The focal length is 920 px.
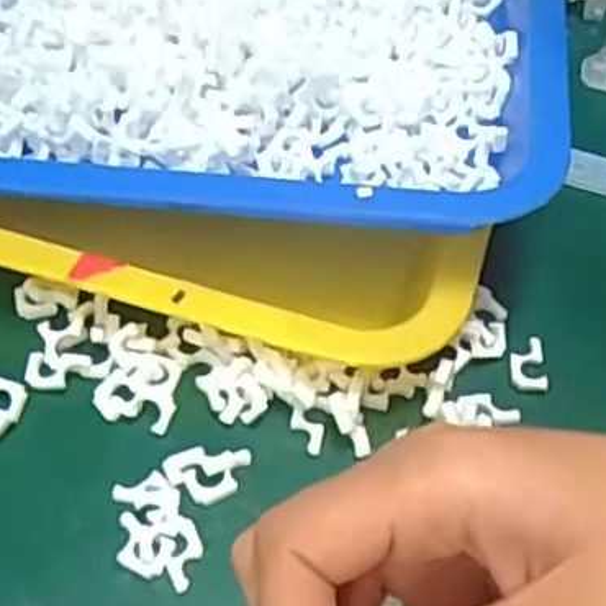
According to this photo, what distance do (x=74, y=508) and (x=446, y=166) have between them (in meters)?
0.17

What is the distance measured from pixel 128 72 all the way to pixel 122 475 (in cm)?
15.0

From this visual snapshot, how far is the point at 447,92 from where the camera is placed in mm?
352

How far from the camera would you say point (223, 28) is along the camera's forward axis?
13.76 inches

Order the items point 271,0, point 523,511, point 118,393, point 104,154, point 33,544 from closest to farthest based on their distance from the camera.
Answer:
point 523,511, point 33,544, point 118,393, point 104,154, point 271,0

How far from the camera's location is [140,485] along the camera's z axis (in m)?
0.29

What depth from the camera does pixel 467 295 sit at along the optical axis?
0.31m

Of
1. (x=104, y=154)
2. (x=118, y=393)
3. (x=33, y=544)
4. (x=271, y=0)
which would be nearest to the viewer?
(x=33, y=544)

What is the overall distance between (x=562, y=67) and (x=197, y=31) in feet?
0.45

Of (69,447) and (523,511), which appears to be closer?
(523,511)

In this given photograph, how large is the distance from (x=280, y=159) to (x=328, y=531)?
177mm

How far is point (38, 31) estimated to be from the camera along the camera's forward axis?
1.170 ft

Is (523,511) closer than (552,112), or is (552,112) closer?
(523,511)

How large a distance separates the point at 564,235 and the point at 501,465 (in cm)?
21.4

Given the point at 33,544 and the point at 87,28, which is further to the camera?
the point at 87,28

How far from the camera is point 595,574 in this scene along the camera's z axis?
179mm

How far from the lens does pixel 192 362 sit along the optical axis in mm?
322

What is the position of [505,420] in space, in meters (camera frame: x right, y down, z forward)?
(0.068, 0.039, 0.311)

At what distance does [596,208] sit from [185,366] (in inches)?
7.47

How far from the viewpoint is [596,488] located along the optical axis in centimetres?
18.5

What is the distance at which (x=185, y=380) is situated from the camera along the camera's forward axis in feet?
1.04

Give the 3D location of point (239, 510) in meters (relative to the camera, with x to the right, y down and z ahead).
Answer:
(-0.019, 0.064, 0.289)

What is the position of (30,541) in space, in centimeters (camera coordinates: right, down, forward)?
(-8.1, 7.1, 28.1)
